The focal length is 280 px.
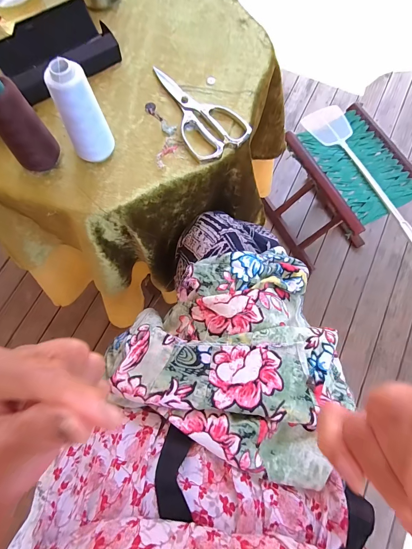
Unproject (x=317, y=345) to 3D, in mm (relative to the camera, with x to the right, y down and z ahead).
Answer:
(133, 86, 346)

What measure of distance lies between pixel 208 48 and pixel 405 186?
554 millimetres

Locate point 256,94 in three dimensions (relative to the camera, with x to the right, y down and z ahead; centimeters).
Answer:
(6.9, -25.2, 40.6)

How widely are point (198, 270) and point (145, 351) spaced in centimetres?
11.8

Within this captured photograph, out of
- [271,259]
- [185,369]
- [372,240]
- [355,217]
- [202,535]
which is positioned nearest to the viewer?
[202,535]

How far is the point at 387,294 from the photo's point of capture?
922mm

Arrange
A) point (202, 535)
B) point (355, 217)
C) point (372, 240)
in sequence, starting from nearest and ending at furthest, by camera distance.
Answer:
point (202, 535) → point (355, 217) → point (372, 240)

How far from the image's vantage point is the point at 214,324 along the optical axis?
34.5 cm

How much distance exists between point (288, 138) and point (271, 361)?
60.1cm

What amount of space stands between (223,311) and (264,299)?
2.05 inches

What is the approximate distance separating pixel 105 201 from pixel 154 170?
7.4 cm

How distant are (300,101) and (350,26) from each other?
590 mm

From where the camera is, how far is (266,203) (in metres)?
0.96

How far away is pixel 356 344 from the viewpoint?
0.87m

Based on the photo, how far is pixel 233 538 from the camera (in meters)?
0.24

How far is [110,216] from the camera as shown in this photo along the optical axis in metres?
0.36

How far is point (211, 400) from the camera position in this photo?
0.30m

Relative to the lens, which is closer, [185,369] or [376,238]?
[185,369]

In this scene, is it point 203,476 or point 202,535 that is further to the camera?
point 203,476

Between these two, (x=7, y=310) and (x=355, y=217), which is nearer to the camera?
(x=355, y=217)

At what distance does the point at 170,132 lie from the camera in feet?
1.26

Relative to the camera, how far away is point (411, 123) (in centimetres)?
111.6

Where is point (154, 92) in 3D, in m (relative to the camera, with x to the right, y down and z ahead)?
(-0.074, -0.258, 0.404)
